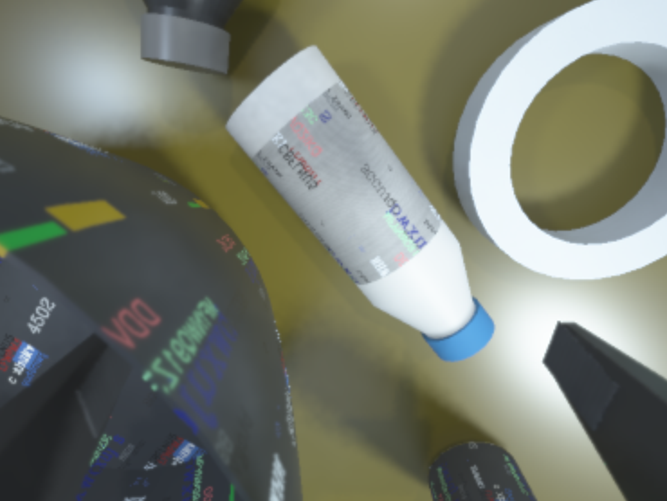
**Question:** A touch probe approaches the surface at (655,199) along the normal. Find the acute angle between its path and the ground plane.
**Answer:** ~0°

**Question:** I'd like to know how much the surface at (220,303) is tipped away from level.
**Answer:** ~81°

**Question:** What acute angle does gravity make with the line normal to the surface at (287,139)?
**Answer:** ~12°

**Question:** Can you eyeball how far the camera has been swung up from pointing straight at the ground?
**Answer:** ~17°

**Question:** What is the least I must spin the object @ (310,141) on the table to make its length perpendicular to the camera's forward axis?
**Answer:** ~51°

